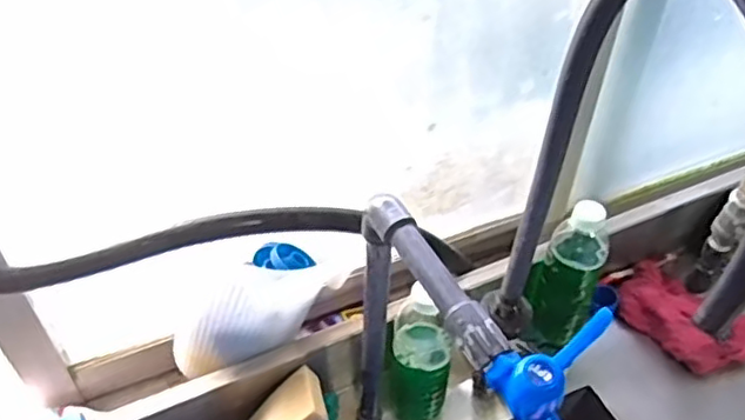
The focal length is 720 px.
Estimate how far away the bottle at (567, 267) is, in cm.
78.8
